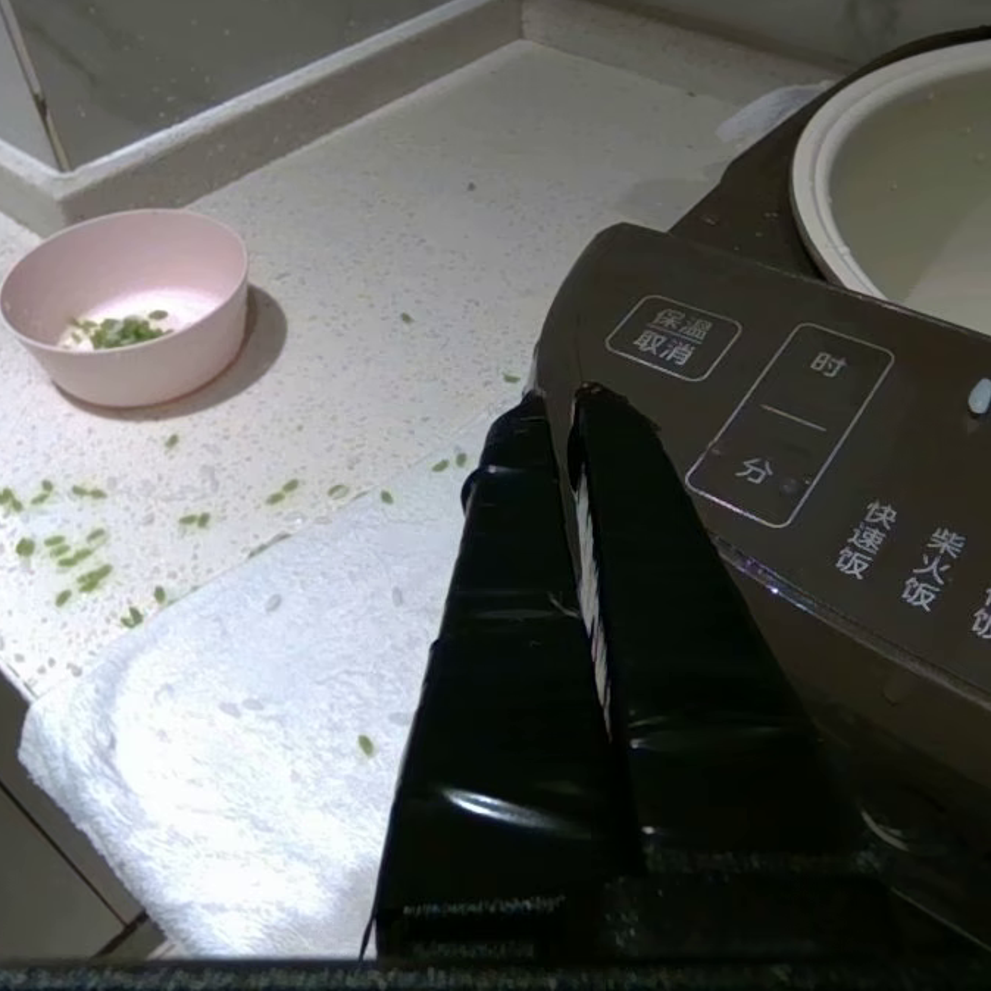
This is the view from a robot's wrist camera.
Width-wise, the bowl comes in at 11.8 cm.
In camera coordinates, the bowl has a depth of 50.7 cm.
